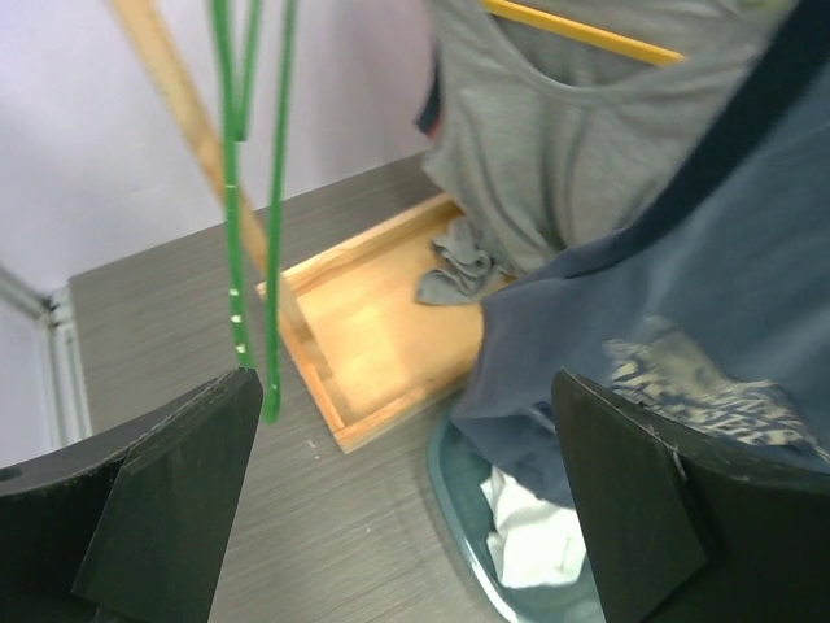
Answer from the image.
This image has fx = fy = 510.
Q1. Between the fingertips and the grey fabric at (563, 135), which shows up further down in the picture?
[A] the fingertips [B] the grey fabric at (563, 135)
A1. [A] the fingertips

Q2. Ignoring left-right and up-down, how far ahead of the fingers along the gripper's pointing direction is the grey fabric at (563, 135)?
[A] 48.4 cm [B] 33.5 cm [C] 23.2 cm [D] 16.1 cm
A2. [B] 33.5 cm

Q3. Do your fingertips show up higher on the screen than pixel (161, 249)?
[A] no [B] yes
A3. [A] no

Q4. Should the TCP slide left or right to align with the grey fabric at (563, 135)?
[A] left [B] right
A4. [B] right

